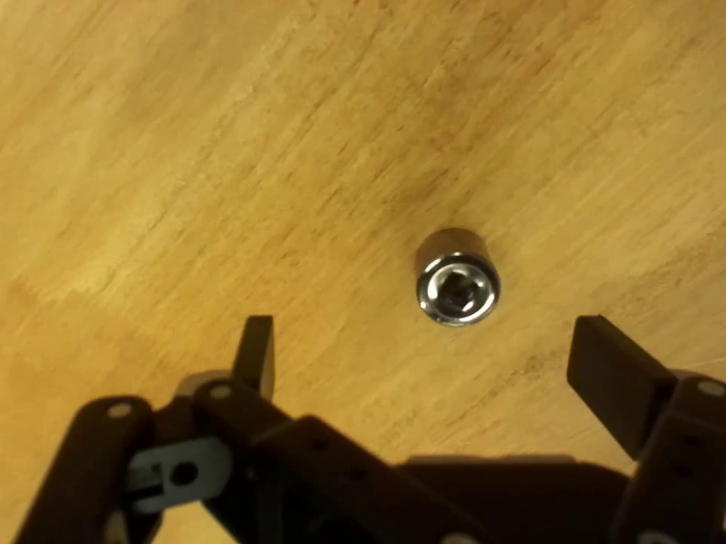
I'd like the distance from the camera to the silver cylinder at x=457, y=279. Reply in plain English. Around 18 cm.
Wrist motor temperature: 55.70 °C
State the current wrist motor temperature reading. 55.70 °C
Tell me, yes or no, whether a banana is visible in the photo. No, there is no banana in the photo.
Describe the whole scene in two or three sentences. A small, shiny metal cylinder with a square hole in its end sits on a light wooden surface with visible grain. Dark mechanical parts with two finger tips reach in from the bottom of the view, one on each side. Nothing else is resting on the wood.
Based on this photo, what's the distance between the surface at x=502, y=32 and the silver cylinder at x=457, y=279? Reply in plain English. Approximately 8 cm.
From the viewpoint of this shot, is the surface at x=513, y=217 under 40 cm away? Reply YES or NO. YES
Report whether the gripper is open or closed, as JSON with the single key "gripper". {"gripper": "open"}
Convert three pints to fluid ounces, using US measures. Three US pints is 48 US fluid ounces.
